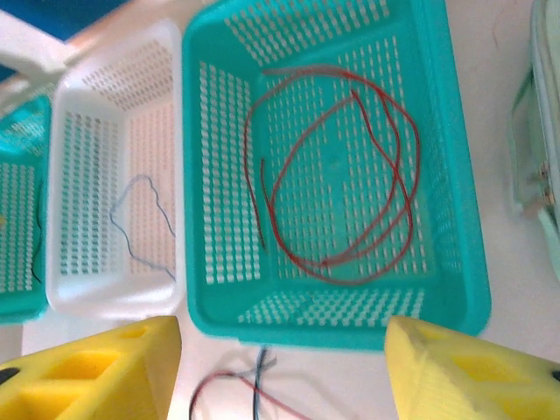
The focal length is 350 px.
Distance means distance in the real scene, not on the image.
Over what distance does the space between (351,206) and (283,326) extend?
0.152 meters

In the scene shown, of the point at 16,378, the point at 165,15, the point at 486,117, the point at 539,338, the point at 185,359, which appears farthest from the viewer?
the point at 185,359

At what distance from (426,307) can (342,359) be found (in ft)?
0.418

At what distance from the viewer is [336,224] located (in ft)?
1.254

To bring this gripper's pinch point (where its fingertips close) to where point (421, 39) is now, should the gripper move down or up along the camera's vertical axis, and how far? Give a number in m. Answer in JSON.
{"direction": "up", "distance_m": 0.177}

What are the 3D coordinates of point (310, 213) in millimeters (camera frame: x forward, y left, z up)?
(399, -37, -5)

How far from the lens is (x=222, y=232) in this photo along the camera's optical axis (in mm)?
380

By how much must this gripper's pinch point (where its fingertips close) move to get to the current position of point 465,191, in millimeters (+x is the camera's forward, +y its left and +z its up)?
(137, -125, 46)

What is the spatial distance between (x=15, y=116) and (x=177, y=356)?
0.680 metres

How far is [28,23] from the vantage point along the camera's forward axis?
43.9 centimetres

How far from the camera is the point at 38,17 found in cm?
43.2

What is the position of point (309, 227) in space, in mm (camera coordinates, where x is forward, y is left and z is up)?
(398, -36, -21)

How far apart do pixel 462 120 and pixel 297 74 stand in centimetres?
23.8

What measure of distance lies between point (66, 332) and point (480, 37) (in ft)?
2.493

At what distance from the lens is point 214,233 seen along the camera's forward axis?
1.219 feet

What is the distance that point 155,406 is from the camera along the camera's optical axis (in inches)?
3.07

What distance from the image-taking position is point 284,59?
428 millimetres

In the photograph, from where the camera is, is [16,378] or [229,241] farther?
[229,241]

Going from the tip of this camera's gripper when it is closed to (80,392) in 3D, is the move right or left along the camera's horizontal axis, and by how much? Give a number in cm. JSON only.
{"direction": "left", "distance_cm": 3.5}

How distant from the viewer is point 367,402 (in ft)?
1.142

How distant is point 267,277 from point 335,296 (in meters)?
0.091

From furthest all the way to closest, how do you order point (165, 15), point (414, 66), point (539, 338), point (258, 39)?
1. point (165, 15)
2. point (258, 39)
3. point (414, 66)
4. point (539, 338)

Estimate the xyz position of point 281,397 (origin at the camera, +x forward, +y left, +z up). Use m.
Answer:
(0.396, -0.004, -0.218)

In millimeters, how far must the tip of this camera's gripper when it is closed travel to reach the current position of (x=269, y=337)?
215

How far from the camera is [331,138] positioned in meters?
0.396

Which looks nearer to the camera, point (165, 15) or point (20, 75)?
point (165, 15)
